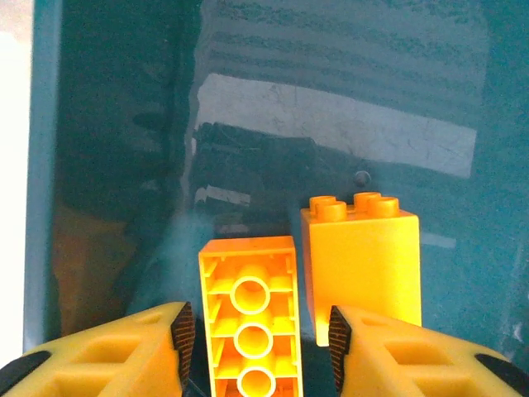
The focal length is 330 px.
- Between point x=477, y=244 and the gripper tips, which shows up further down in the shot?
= The gripper tips
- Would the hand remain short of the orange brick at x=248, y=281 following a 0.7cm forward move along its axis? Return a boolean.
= True
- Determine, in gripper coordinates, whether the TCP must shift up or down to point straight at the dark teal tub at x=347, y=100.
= up
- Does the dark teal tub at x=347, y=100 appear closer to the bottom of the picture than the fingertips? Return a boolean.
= False
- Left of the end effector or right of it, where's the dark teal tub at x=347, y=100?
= right
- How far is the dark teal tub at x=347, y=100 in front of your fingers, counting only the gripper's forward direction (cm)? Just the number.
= 5.6
